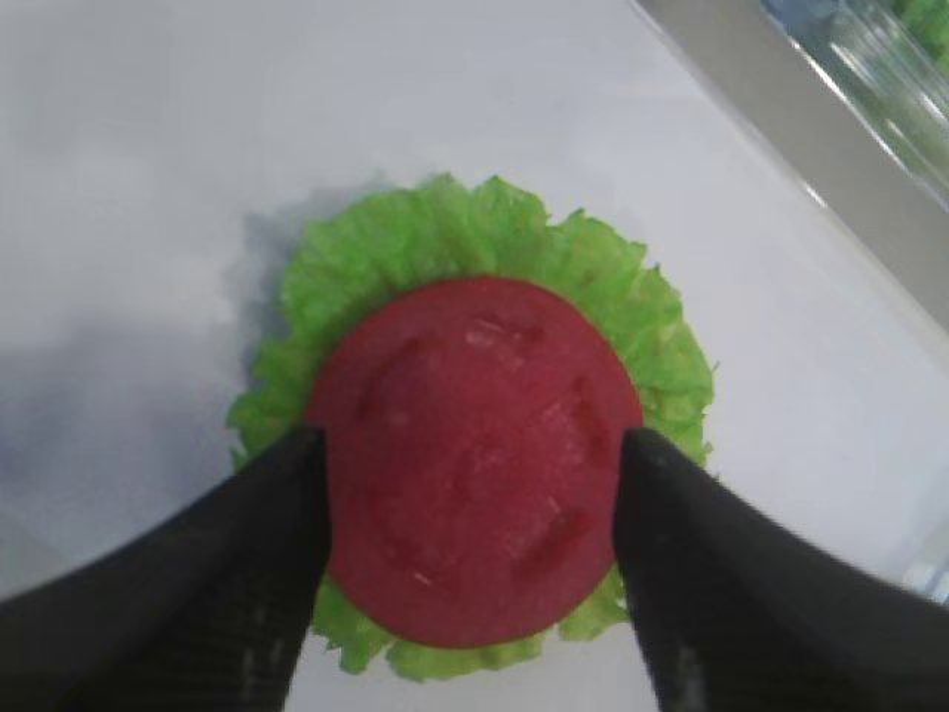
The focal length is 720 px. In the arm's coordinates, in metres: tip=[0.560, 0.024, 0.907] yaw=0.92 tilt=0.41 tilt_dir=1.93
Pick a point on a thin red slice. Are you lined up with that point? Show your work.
Thin red slice: at (472, 407)
Going straight down, the gripper lands at: (452, 457)
Error right in the picture ≈ 0.004 m
Error up in the picture ≈ 0.009 m
Picture right, in the arm's axes = (cos(yaw), sin(yaw)) = (cos(0.92), sin(0.92)) = (0.606, 0.796)
Picture up, in the arm's axes = (-sin(yaw), cos(yaw)) = (-0.796, 0.606)
Move = error right * picture right + error up * picture up = 0.004 * (0.606, 0.796) + 0.009 * (-0.796, 0.606) = (-0.005, 0.009) m
New position = tip + move = (0.560, 0.024) + (-0.005, 0.009) = (0.555, 0.033) m
Length of the move = sqrt((-0.005)^2 + 0.009^2) = 0.010 m
Lined up (within 0.02 m)? 0.010 < 0.02, so yes
